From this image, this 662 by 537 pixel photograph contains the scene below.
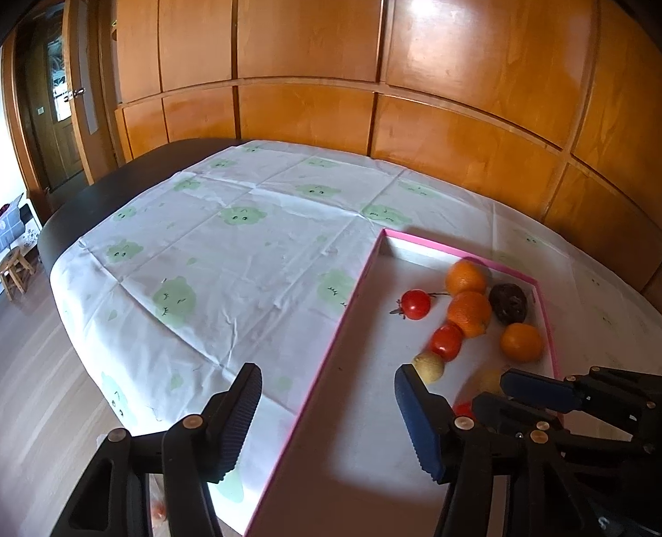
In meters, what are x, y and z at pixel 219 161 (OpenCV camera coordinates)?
(-0.225, -0.225, 0.498)

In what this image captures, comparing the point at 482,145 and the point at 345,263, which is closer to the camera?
the point at 345,263

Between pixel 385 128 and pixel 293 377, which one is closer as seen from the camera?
pixel 293 377

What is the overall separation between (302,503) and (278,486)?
18 millimetres

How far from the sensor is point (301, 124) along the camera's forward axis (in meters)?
0.57

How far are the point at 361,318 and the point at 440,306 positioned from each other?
3.04 inches

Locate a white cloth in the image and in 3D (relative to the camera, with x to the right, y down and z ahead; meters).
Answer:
[240, 261], at (-0.093, -0.009, 0.271)

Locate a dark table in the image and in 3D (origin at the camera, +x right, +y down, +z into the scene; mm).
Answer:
(108,182), at (-534, -227, 472)

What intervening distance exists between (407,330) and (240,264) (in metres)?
0.17

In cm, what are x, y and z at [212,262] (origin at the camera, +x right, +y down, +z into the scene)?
(-12.4, -0.8, 26.8)

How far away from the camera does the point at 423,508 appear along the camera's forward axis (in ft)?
0.36

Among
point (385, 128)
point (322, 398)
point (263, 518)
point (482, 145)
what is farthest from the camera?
point (385, 128)

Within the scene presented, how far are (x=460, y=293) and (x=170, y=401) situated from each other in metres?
0.24

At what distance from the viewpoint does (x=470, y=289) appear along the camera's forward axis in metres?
0.22

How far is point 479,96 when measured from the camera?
36.4 centimetres

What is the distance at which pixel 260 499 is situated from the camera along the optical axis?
94mm

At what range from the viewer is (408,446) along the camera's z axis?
0.469 feet

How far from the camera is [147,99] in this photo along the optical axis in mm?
694

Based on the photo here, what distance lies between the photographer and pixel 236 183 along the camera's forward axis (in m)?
0.41
